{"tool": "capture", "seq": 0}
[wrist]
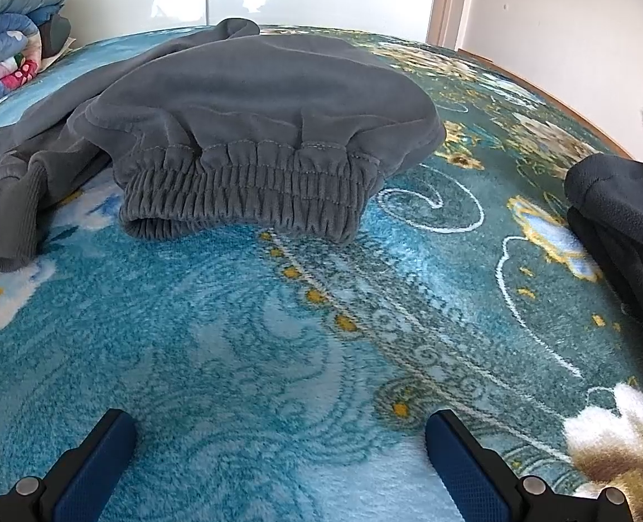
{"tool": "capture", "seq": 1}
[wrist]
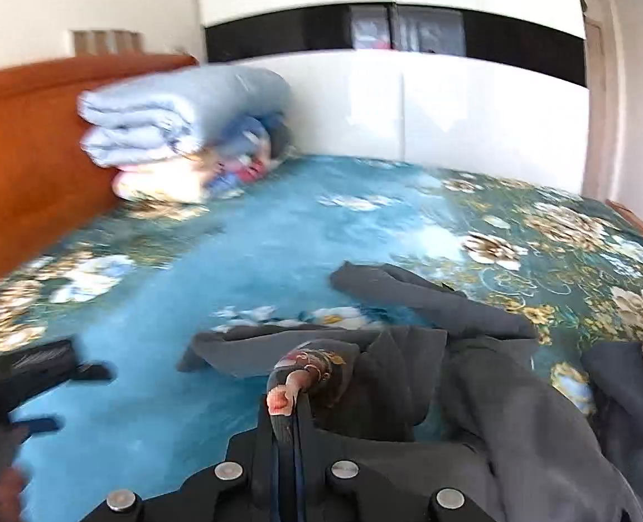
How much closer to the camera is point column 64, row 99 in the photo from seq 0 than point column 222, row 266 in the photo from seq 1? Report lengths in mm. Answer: 388mm
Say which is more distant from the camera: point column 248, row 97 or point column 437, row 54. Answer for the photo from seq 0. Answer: point column 437, row 54
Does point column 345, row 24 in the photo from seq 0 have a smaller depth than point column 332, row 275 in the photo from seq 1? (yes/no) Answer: no
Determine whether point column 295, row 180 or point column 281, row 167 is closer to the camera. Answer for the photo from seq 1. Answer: point column 295, row 180
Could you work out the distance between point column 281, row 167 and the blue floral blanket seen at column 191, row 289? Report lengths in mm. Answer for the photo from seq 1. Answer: approximately 911mm
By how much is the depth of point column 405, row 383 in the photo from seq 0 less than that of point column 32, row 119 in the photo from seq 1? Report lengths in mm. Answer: 548mm
